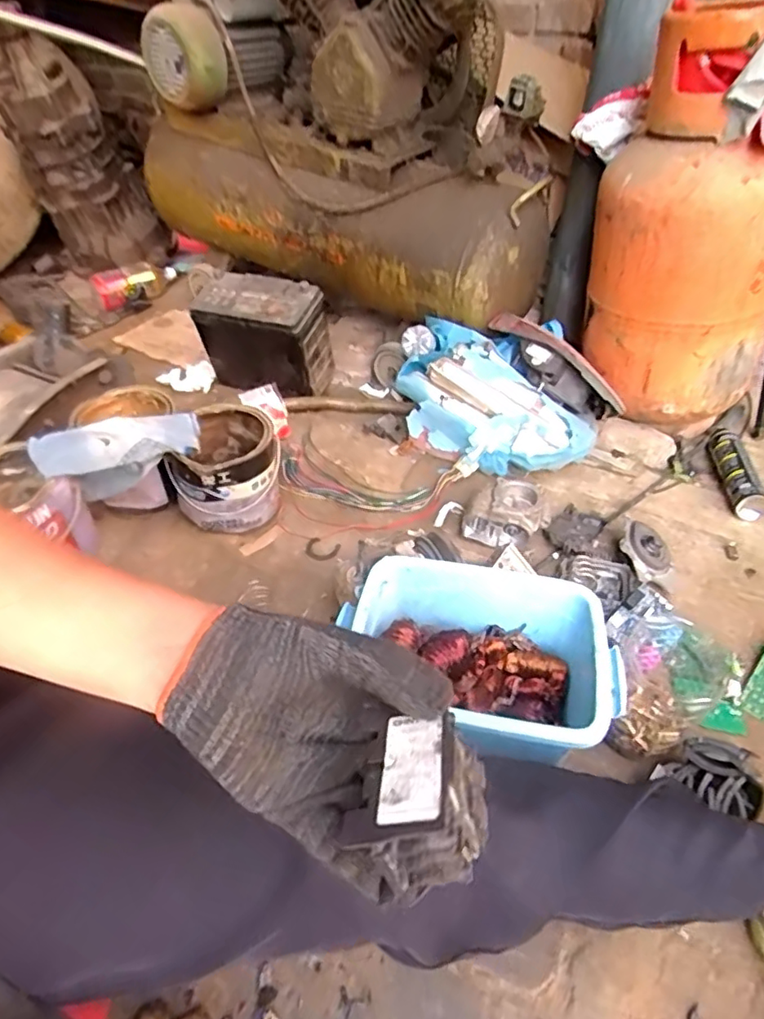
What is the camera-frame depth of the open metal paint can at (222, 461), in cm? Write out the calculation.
Edges: (222, 404), (222, 533)
Actual span across the line of sight: about 20.5 cm
Span in pixels = 533 - 404 = 129 px
Focal length: about 600 px
Distance from the camera = focal length * actual span / span in pixels = 600 * 20.5 / 129 = 95.3 cm
